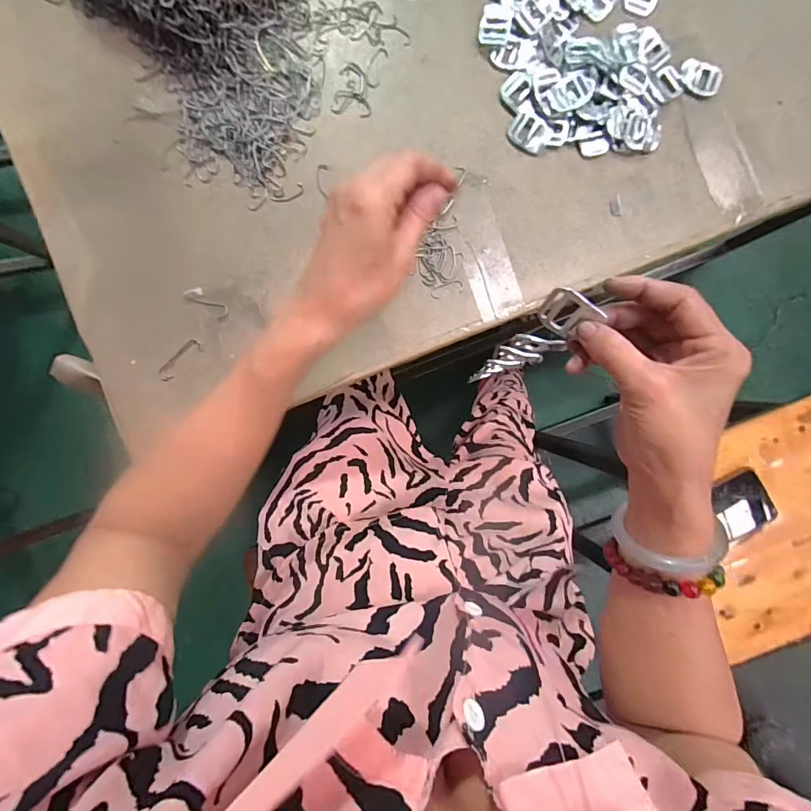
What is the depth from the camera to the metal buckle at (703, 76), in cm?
40.1
